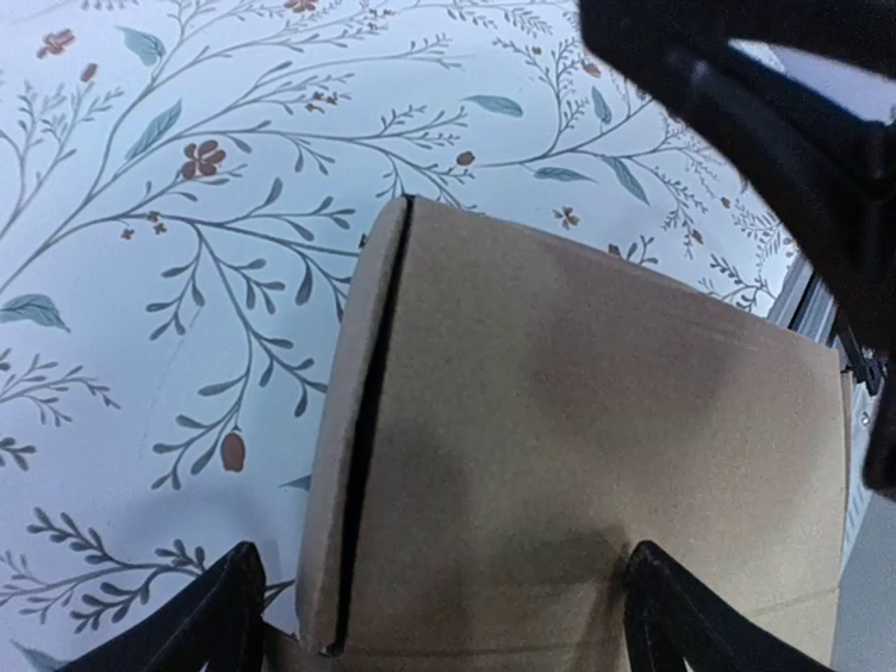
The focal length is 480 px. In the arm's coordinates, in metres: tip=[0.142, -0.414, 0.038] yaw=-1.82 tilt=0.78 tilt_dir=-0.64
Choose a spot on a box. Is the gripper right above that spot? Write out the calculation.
Box: pixel (546, 406)
Going straight down, the gripper lands at: (445, 575)
Offset right in the image ≈ 0.017 m
Offset up in the image ≈ 0.035 m
Image right, in the arm's axes = (cos(yaw), sin(yaw)) = (cos(-1.82), sin(-1.82)) = (-0.247, -0.969)
Image up, in the arm's axes = (-sin(yaw), cos(yaw)) = (0.969, -0.247)
Move = offset right × image right + offset up × image up = 0.017 × (-0.247, -0.969) + 0.035 × (0.969, -0.247) = (0.030, -0.025) m
Goal = tip + move = (0.142, -0.414) + (0.030, -0.025) = (0.172, -0.439) m
Length of the move = √(0.030² + (-0.025)²) = 0.039 m
Lined up (within 0.02 m)? 0.039 ≥ 0.02, so no
